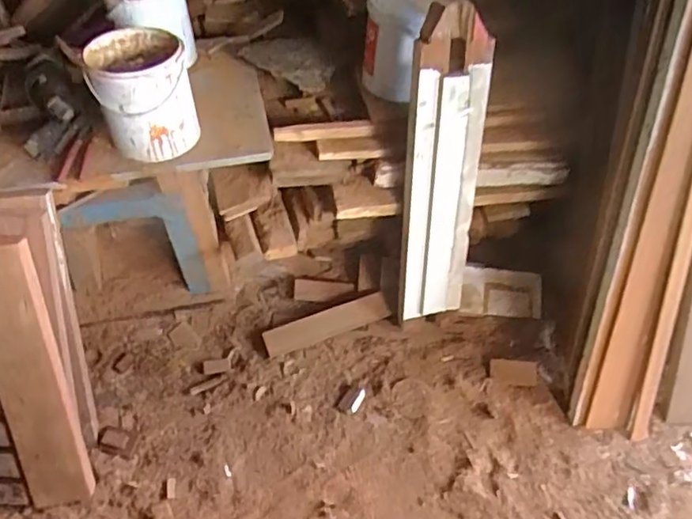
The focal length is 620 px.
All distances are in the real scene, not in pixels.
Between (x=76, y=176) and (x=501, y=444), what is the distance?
1.074 metres

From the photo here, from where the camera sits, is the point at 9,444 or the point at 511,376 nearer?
the point at 9,444

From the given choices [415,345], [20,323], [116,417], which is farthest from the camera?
[415,345]

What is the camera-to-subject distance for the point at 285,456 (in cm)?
138.8

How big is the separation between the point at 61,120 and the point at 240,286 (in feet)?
2.013

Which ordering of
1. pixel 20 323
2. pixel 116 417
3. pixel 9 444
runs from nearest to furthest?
pixel 20 323
pixel 9 444
pixel 116 417

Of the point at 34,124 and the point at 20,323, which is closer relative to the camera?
the point at 20,323

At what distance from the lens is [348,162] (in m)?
1.359

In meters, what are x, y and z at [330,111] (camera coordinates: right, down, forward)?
(-0.035, -0.342, 1.434)

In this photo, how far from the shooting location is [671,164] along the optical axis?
3.823 ft

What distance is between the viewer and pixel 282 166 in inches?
52.34

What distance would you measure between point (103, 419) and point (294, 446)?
446mm

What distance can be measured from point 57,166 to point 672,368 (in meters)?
1.424

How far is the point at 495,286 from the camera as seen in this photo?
166.7 centimetres

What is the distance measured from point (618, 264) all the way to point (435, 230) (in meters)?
0.390

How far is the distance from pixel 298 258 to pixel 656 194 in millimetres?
877

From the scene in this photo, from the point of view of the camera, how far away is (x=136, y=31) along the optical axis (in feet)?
3.820

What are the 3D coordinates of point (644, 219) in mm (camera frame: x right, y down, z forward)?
(592, -79, 1225)

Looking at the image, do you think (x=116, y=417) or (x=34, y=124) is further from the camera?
(x=116, y=417)

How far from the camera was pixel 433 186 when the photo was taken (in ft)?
4.360

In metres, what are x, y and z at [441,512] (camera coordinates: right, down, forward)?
(0.206, 0.543, 1.328)

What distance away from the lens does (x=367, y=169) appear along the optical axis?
136.3 centimetres

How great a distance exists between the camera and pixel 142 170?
1.209 metres
